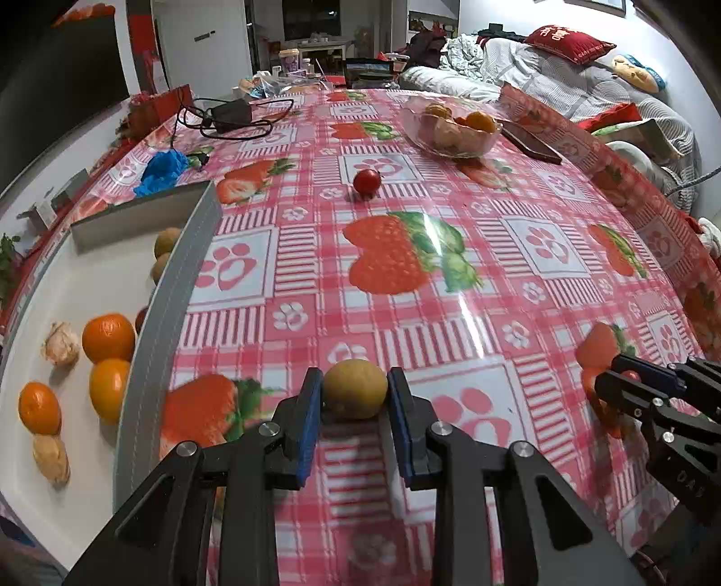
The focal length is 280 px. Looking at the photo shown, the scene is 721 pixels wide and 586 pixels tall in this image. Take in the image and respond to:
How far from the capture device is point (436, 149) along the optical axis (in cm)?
26.0

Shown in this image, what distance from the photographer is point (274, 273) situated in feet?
0.55

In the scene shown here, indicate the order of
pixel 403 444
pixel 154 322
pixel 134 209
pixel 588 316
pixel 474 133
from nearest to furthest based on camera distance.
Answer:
pixel 403 444 < pixel 154 322 < pixel 588 316 < pixel 134 209 < pixel 474 133

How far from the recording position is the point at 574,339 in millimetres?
135

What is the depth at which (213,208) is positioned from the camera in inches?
7.35

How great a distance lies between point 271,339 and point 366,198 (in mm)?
139

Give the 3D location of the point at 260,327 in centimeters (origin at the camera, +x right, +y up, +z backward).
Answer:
(-5.1, -1.1, -14.5)

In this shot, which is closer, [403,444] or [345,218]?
[403,444]

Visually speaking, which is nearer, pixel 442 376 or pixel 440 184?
pixel 442 376

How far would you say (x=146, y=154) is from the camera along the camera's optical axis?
322mm

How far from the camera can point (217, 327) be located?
0.477ft

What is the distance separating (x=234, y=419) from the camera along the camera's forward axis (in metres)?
0.12

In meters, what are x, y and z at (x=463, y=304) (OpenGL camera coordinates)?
(0.064, 0.002, -0.152)

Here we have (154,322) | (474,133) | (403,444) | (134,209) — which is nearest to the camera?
(403,444)

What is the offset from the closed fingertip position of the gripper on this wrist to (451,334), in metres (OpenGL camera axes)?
(0.052, 0.020, -0.010)

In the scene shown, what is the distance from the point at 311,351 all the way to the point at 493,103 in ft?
2.40

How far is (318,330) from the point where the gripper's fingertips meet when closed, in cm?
3.2

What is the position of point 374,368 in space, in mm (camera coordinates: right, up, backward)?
(8, -24, -106)

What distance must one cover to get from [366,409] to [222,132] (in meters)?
0.48

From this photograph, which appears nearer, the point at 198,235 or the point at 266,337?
the point at 266,337

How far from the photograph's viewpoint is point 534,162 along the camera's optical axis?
0.29 meters

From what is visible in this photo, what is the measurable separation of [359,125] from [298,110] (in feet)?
0.53

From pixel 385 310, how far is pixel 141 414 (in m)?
0.14

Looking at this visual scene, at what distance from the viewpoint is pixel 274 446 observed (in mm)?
70

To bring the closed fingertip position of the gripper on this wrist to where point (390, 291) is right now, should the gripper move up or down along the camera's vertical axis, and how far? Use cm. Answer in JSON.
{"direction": "up", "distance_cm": 4.4}

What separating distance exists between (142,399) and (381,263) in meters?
0.15

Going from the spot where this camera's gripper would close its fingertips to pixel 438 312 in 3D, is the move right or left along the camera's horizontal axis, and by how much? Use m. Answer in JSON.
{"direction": "right", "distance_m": 0.048}
